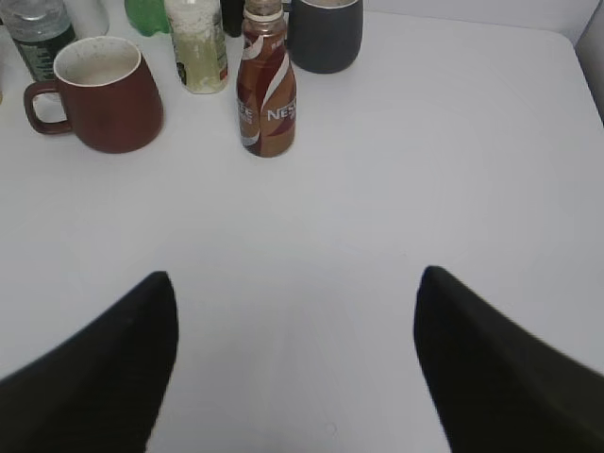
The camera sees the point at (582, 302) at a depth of 37.7 centimetres.
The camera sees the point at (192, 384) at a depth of 33.0 centimetres.
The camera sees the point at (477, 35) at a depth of 60.0 centimetres.
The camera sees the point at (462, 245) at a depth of 40.6 centimetres.
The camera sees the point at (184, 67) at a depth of 49.7 centimetres.
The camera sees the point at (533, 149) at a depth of 48.0 centimetres.
